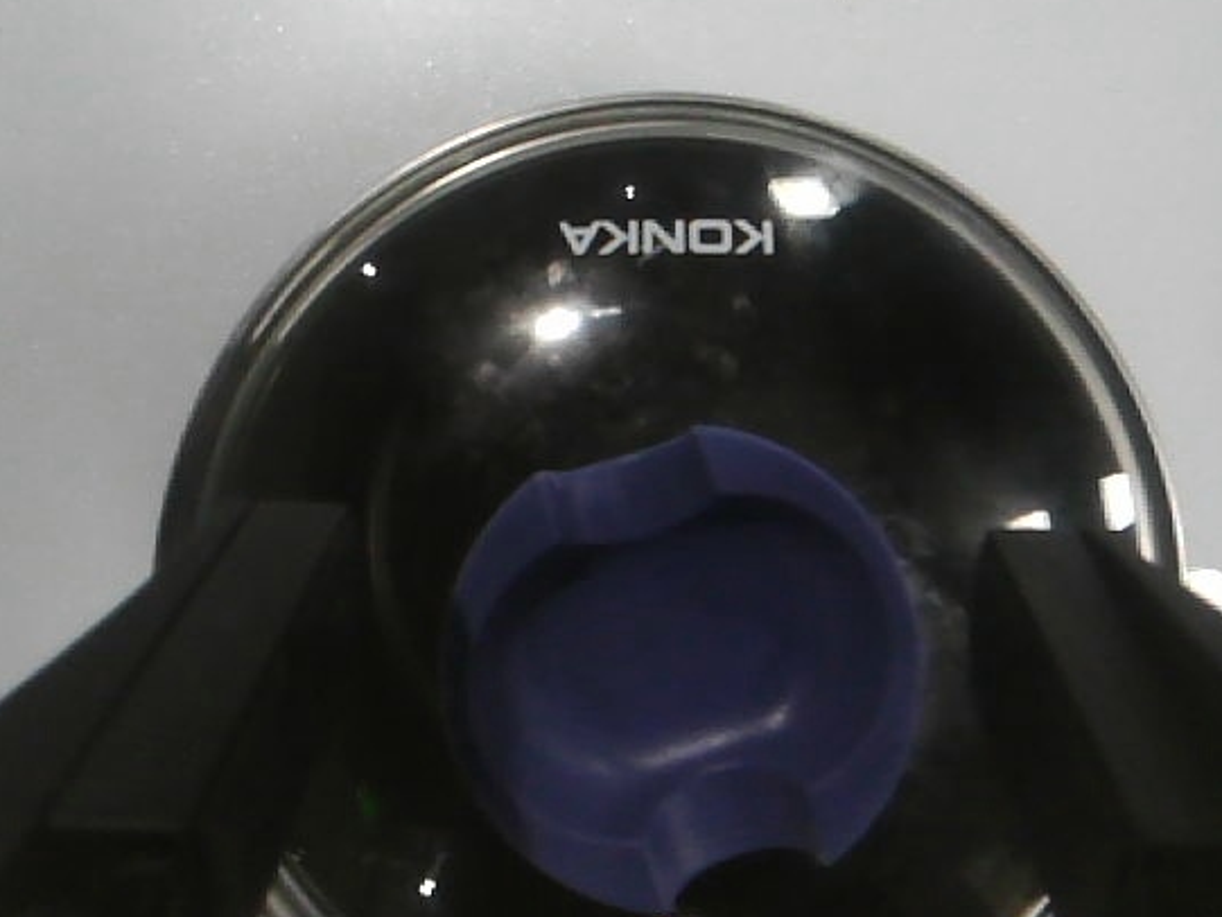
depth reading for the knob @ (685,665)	5.8 inches.
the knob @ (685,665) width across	2.4 inches.
